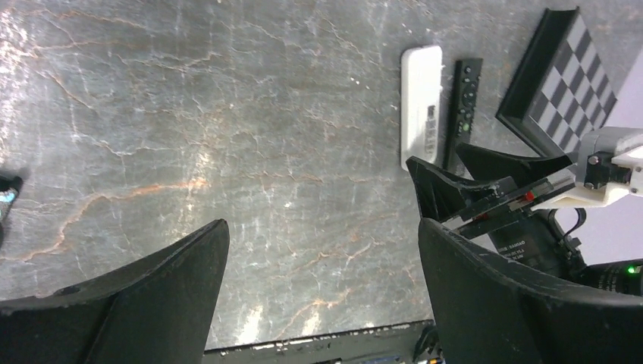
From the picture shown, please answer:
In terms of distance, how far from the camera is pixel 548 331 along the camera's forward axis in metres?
0.062

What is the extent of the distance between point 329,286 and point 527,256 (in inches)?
8.21

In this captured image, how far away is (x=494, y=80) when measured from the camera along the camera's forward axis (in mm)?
429

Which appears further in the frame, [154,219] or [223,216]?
[223,216]

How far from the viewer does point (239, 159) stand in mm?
267

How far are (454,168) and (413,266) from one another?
0.155 meters

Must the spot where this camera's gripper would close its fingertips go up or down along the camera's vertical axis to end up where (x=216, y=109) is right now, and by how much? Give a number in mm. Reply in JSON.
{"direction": "up", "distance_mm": 73}

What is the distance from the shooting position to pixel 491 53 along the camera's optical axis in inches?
15.94

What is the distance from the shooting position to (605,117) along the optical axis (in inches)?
23.97

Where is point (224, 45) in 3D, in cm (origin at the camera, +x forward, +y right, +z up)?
(23.0, -7.2, 9.7)

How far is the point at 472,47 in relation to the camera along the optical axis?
0.381 meters

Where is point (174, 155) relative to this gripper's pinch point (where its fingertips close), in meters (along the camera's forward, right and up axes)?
(0.088, -0.108, 0.039)

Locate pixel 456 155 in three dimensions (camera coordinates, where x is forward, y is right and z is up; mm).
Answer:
(415, 165, 35)

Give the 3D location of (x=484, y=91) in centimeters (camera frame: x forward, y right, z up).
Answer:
(42.5, 20.6, 12.0)

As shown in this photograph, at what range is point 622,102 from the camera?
2.405 feet

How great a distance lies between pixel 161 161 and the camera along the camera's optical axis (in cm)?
23.3

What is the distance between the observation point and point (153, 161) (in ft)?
0.755

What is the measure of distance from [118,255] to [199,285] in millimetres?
169

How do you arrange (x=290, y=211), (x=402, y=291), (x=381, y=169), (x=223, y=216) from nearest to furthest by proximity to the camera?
(x=223, y=216), (x=290, y=211), (x=381, y=169), (x=402, y=291)

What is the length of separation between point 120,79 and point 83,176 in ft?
0.220

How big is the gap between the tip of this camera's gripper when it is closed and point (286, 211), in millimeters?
167

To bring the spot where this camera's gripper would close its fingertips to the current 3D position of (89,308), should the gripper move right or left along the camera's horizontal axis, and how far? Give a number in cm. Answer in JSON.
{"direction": "left", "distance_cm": 4.2}

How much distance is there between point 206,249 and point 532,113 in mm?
472

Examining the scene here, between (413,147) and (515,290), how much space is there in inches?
11.85

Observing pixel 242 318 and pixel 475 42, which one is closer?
pixel 242 318

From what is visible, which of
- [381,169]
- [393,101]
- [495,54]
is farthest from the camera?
[495,54]

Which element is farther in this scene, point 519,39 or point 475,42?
point 519,39
